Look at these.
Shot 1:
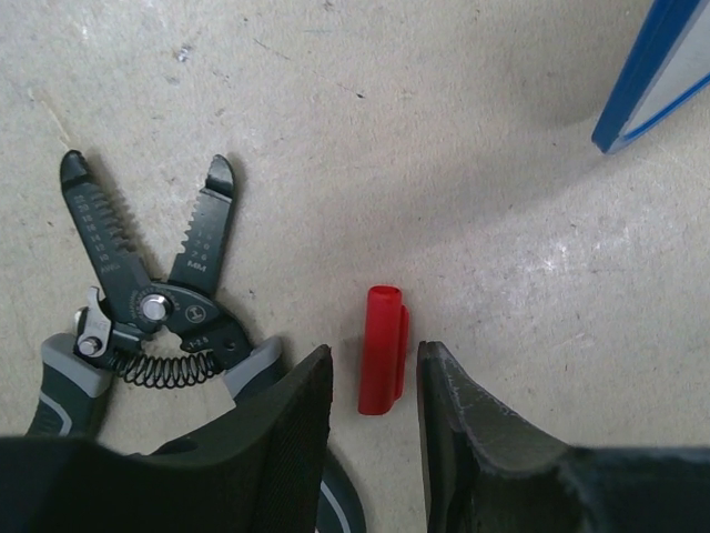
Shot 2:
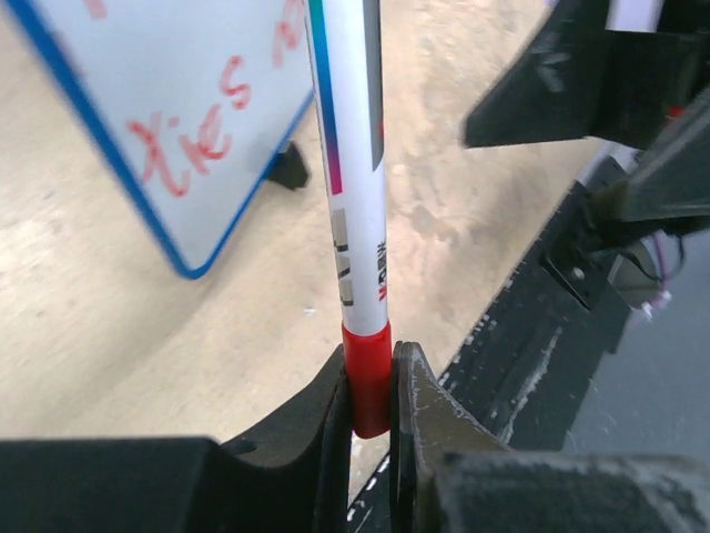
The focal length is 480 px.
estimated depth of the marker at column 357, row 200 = 8 cm
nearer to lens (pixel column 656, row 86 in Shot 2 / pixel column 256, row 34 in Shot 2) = pixel column 656, row 86 in Shot 2
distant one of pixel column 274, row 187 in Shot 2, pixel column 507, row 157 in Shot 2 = pixel column 507, row 157 in Shot 2
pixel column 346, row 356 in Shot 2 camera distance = 11 cm
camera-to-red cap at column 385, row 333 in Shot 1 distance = 15 cm
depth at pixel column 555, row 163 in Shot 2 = 48 cm
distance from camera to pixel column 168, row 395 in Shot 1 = 17 cm
